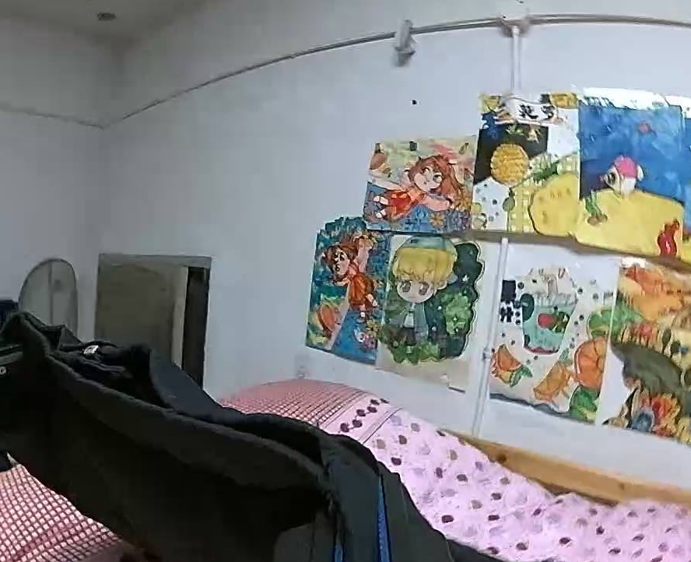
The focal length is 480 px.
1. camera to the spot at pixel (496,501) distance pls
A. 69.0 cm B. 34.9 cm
A
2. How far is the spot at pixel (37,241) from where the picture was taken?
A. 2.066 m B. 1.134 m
A
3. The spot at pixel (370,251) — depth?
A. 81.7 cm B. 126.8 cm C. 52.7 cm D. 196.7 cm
B
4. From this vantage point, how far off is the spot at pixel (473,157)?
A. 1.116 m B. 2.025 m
A
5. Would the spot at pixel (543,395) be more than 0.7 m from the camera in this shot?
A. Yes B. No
A
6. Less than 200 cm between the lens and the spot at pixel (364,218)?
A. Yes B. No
A
